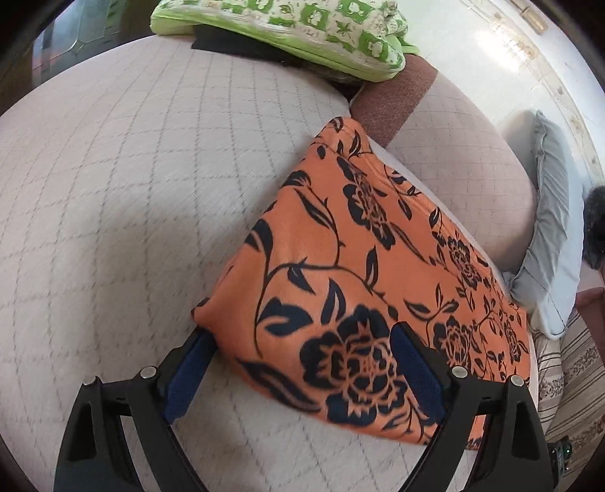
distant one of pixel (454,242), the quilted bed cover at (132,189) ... pixel (454,242)
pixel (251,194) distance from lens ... 167 millimeters
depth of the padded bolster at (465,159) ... 330 millimeters
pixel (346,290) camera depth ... 122 millimeters
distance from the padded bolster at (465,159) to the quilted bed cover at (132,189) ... 494 millimeters
